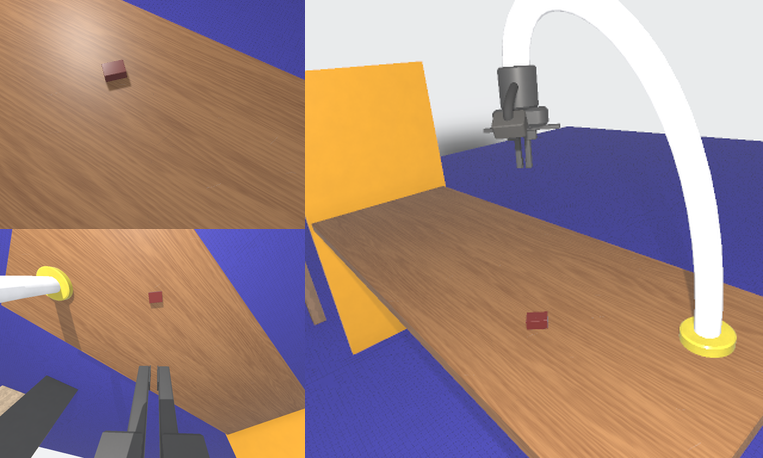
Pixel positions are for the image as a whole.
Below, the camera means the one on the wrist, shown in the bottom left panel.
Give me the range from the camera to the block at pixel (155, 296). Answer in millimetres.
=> Approximately 333 mm
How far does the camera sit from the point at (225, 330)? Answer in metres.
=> Approximately 0.406 m
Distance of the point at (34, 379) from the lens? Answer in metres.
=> Approximately 1.464 m
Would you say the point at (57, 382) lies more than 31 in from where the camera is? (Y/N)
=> Y
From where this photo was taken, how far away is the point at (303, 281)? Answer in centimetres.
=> Approximately 83.6 cm
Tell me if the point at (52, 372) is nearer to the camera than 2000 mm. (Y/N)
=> Y
